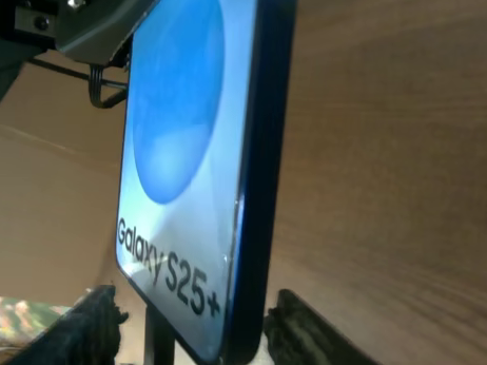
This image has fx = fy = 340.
1. Q: in the end effector's frame, how should the end effector translate to align with the phone? Round it.
Right by 0 cm, then up by 7 cm.
2. Along the viewing direction, how far away is the phone? Round it.
7 cm.
